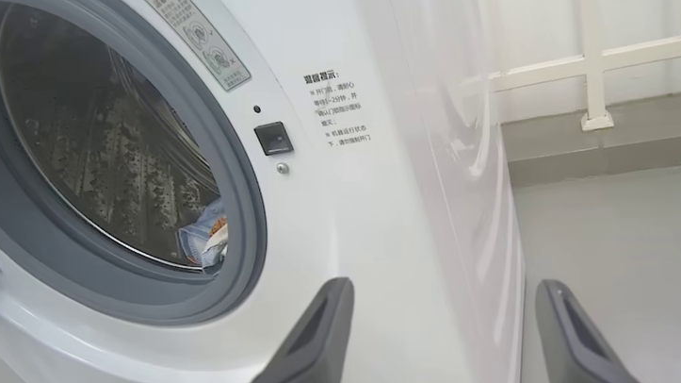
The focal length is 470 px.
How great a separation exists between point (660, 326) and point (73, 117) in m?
0.768

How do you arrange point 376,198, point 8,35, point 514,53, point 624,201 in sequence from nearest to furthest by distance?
point 376,198, point 8,35, point 624,201, point 514,53

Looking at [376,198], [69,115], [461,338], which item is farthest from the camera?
[69,115]

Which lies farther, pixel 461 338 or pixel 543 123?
pixel 543 123

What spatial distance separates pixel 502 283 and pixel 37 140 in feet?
1.718

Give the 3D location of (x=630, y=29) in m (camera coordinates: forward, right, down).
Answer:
(0.827, 0.565, -0.322)

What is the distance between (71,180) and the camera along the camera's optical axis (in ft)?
1.863

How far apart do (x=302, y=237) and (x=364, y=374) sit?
0.140m

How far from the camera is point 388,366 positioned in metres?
0.384

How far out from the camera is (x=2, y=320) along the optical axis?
55.2 centimetres

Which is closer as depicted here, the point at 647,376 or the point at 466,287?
the point at 466,287

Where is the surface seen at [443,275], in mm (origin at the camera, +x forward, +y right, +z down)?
(314, 71, 60)

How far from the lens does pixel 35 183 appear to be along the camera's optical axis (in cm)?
54.2

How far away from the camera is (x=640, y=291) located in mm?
612

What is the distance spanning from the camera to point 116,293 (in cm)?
50.5

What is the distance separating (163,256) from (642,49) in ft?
2.928

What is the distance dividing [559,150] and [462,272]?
67.9 cm

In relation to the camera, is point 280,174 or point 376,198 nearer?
point 376,198

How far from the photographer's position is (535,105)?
0.998 m

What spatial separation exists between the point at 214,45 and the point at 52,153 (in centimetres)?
34.1

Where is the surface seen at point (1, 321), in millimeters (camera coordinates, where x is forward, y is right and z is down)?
(555, -365, 142)

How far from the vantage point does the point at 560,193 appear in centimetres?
90.2

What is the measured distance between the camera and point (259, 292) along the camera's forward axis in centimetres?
41.7
